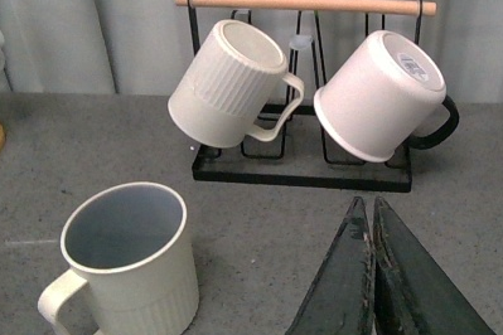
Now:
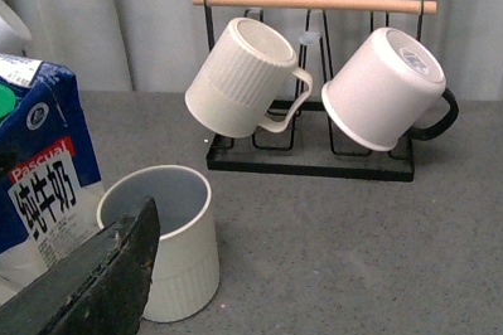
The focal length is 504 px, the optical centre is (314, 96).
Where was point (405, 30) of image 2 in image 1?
[402, 33]
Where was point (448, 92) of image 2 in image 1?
[448, 99]
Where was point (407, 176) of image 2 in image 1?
[404, 187]
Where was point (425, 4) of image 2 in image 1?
[424, 5]
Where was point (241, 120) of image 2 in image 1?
[227, 129]
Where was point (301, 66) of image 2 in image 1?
[292, 71]
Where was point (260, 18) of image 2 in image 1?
[248, 19]
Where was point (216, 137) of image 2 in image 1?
[202, 146]
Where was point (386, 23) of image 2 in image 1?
[382, 24]
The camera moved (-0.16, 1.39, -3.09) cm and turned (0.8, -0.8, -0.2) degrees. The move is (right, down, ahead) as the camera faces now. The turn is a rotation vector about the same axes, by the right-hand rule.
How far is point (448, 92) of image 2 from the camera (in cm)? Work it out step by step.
Same point in image 1: (448, 99)
Lens distortion: small
Corrected for the turn = (448, 99) rotated by (-0.8, 0.8, 0.2) degrees = (456, 107)
Shift in y = 107 - 92 = 15 px
Pixels from centre = 107 - 96 = 11 px
Depth = (focal length * move down - pixels from centre * move ahead) / shift = (504 * 1.39 - 11 * (-3.09)) / 15 = (700.56 - (-33.99)) / 15 = 734.55 / 15 = 49.0 cm
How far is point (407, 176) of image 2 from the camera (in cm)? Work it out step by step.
Same point in image 1: (404, 187)
Lens distortion: small
Corrected for the turn = (404, 187) rotated by (-0.8, 0.8, 0.2) degrees = (411, 195)
Shift in y = 195 - 176 = 19 px
Pixels from centre = 195 - 96 = 99 px
Depth = (focal length * move down - pixels from centre * move ahead) / shift = (504 * 1.39 - 99 * (-3.09)) / 19 = (700.56 - (-305.91)) / 19 = 1006.47 / 19 = 53.0 cm
